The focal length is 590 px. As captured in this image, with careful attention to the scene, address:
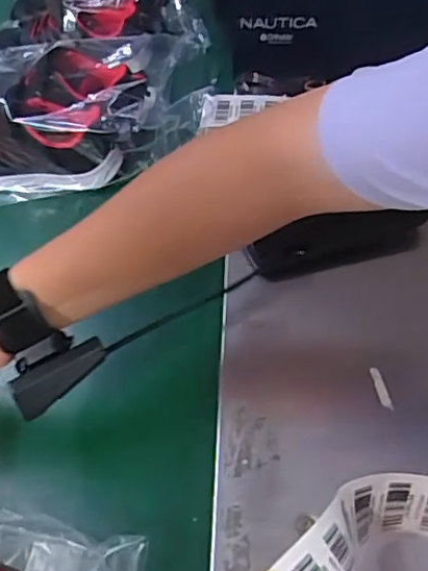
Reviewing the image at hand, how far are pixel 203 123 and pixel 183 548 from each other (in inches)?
15.17

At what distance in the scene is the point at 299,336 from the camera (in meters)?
0.580

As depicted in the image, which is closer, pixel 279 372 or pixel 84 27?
pixel 279 372

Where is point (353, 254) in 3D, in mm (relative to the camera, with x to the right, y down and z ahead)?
(123, -28, 536)

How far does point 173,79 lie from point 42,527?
1.696ft

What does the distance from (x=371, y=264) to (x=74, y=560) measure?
346mm

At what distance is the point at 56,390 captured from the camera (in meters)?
0.413

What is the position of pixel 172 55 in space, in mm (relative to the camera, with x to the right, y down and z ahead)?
(-51, -282, 702)

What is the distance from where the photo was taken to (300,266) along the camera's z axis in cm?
52.5

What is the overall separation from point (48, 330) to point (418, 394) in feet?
1.221

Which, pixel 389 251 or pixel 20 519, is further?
pixel 389 251

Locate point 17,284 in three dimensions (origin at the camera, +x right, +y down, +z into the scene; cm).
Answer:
(-13.1, -0.1, 38.7)

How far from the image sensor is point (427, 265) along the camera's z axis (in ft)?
1.825

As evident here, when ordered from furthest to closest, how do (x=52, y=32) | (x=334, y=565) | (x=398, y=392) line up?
1. (x=52, y=32)
2. (x=398, y=392)
3. (x=334, y=565)

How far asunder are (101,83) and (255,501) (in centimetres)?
45.4

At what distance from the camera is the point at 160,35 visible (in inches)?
26.67

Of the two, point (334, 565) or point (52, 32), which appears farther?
point (52, 32)

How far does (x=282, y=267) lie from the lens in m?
0.519

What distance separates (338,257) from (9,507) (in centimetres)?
33.3

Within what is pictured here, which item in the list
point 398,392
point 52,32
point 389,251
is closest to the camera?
point 389,251

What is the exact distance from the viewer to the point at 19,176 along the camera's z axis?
24.08 inches

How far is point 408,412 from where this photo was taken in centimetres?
60.4

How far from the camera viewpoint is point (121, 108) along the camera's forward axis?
1.895 feet
